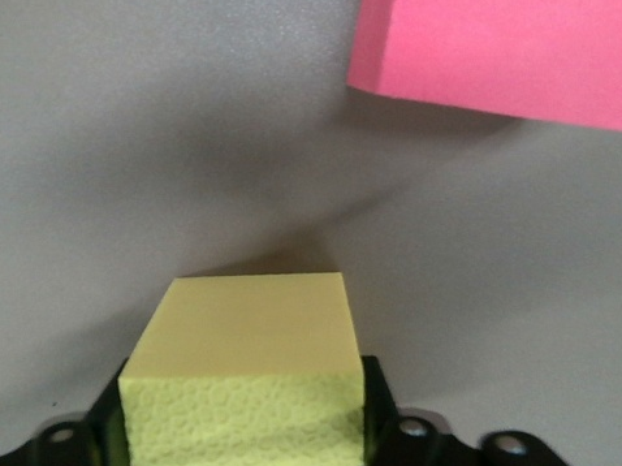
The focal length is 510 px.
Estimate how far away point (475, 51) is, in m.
0.105
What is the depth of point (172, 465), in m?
0.129
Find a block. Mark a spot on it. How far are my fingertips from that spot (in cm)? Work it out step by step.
Where the fingertips would meet: at (251, 378), depth ≈ 16.4 cm
Block: at (242, 380), depth ≈ 12.5 cm
Forward = object depth - fingertip depth = 12.5 - 16.4 = -3.9 cm
Right of the fingertips ≈ 0.0 cm
Down from the fingertips ≈ -1.3 cm
Total distance = √(forward² + right² + down²) = √((-3.9)² + 0.0² + (-1.3)²) = 4.1 cm
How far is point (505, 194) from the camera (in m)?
0.174
